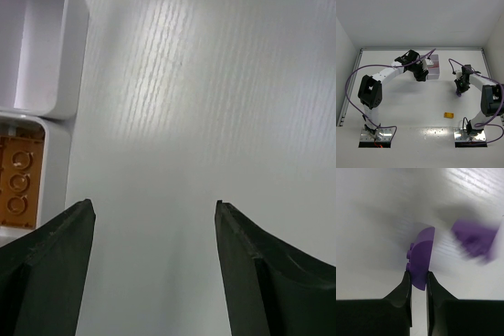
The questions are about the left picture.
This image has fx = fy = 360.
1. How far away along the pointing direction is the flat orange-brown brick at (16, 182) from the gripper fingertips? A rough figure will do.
0.07 m
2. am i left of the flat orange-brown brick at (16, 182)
no
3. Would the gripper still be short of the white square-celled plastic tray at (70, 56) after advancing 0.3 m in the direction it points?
no
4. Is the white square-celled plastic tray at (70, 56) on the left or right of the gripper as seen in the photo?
left
